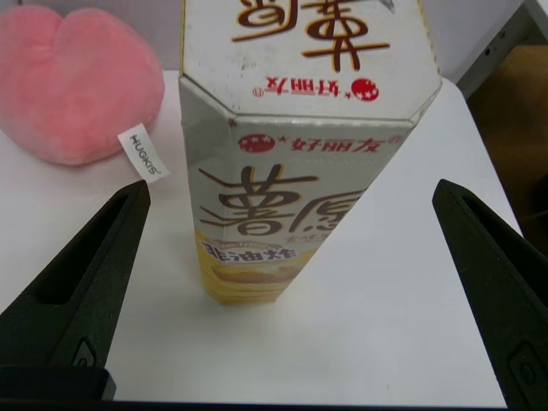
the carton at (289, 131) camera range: 8 cm
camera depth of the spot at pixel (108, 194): 29 cm
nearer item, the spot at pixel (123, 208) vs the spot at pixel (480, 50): The spot at pixel (123, 208)
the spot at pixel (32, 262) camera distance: 26 cm
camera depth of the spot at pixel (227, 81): 8 cm
